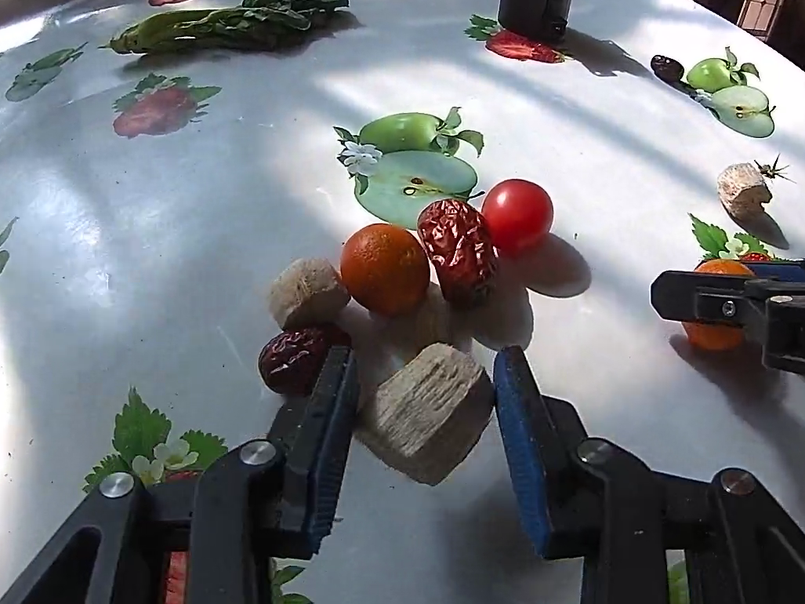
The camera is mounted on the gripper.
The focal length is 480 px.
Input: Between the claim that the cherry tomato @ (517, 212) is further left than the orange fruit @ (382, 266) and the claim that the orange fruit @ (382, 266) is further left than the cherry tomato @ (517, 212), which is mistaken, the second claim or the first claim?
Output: the first claim
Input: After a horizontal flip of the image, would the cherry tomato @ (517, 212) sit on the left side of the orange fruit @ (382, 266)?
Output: yes
